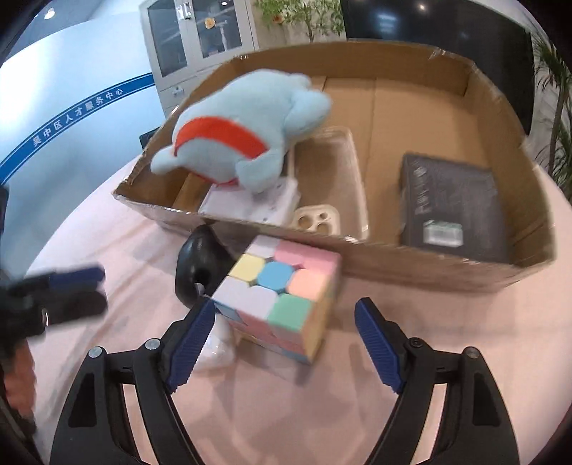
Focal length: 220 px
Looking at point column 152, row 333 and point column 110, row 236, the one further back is point column 110, row 236.
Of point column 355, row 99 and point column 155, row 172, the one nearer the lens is point column 155, row 172.
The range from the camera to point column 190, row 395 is 4.6 inches.
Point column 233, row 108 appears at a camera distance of 6.2 inches.
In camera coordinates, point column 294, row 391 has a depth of 4.6 inches.
